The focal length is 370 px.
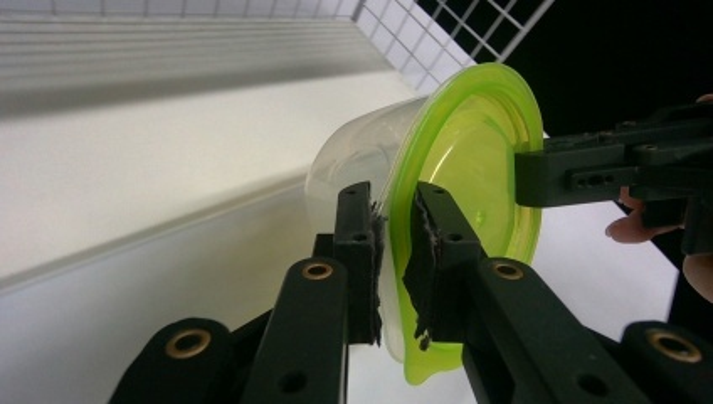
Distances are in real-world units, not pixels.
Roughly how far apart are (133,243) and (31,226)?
0.039 m

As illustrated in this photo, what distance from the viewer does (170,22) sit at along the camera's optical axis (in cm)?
25.7

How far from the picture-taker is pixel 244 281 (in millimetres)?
192

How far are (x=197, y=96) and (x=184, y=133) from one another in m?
0.034

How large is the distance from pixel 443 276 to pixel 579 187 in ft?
0.320

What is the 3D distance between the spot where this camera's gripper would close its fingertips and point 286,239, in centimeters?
11.7

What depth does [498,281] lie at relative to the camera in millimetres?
68

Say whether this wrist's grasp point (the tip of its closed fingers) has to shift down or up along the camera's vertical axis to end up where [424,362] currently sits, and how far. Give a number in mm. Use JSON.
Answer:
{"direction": "down", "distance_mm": 47}

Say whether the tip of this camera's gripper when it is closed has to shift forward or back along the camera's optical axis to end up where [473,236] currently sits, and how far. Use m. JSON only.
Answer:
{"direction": "back", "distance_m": 0.035}

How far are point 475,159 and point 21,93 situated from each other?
222mm

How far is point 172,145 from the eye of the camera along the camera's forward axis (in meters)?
0.203

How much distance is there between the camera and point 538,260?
314 mm

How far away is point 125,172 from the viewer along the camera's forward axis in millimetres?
182

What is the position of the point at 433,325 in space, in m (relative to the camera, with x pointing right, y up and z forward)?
(0.017, -0.028, 0.083)

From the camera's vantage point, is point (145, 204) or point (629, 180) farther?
point (145, 204)

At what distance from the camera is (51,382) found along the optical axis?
138 millimetres

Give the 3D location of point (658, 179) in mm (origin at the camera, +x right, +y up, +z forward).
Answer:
(113, 9, 135)

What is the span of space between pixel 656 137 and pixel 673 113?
0.034m

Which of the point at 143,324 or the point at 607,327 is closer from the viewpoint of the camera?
the point at 143,324

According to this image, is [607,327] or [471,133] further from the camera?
[607,327]

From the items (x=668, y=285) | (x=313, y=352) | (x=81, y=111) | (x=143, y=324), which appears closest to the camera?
(x=313, y=352)

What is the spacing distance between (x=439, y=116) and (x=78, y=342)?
0.166 metres

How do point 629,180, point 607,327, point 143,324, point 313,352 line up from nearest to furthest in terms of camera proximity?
point 313,352, point 629,180, point 143,324, point 607,327

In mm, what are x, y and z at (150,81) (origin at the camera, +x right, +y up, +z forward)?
(-125, 73, 220)

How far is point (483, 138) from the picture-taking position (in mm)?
159

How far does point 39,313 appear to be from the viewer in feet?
0.485

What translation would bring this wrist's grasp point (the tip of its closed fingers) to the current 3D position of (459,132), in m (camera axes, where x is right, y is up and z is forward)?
(0.034, 0.037, 0.041)
